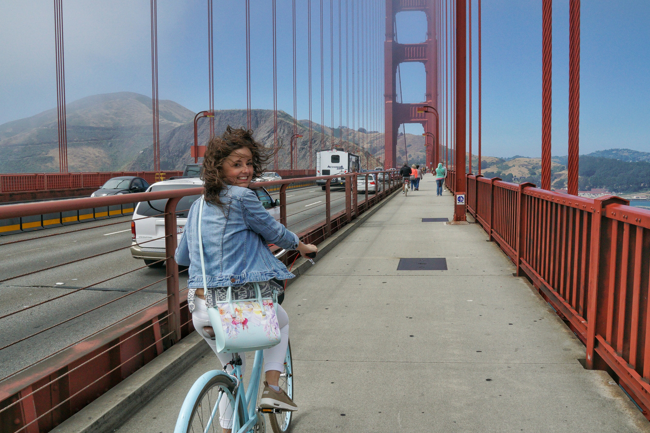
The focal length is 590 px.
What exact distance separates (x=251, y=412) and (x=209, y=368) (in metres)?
1.40

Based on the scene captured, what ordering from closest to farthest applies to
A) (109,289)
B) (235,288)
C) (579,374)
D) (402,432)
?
(235,288) → (402,432) → (579,374) → (109,289)

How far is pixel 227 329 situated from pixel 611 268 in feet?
7.33

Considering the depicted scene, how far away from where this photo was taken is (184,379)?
3.59m

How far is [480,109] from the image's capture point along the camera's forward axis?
1998 centimetres

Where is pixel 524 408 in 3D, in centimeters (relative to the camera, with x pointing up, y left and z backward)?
(-100, -104, -309)

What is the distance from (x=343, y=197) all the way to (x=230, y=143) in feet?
72.4

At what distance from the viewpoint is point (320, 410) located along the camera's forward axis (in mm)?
3142

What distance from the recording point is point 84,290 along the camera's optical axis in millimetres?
7279

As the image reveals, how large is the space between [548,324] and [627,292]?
5.51ft

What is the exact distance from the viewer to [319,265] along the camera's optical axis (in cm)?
768

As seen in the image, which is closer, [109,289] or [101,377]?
[101,377]

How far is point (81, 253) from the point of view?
397 inches

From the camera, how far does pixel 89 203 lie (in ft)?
10.7

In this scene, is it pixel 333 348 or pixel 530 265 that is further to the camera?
pixel 530 265

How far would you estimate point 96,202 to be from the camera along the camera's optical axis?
10.5 ft

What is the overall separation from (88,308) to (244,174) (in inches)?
179

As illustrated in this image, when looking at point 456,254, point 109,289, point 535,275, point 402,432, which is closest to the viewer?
point 402,432

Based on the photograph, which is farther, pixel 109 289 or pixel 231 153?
pixel 109 289

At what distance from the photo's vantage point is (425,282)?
6379 millimetres

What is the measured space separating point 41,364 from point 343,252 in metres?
6.05

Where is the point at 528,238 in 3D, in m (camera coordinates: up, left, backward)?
(-0.23, -2.10, -6.08)

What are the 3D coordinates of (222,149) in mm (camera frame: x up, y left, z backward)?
(250, 384, -2218)
